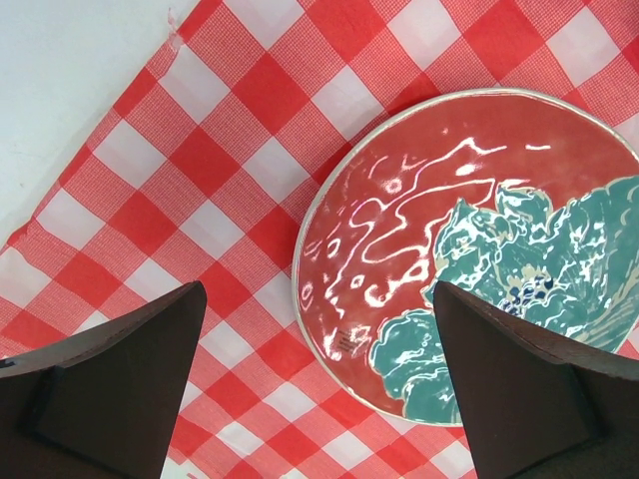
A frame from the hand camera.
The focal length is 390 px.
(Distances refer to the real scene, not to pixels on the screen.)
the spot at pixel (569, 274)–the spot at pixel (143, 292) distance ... 27.6 centimetres
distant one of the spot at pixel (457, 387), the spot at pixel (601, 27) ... the spot at pixel (601, 27)
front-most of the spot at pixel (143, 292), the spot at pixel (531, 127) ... the spot at pixel (531, 127)
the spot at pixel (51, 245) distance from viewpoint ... 24.3 centimetres
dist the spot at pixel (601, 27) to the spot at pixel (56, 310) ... 36.7 centimetres
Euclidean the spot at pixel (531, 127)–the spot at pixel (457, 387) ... 15.6 centimetres
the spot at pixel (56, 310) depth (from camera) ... 25.9 centimetres
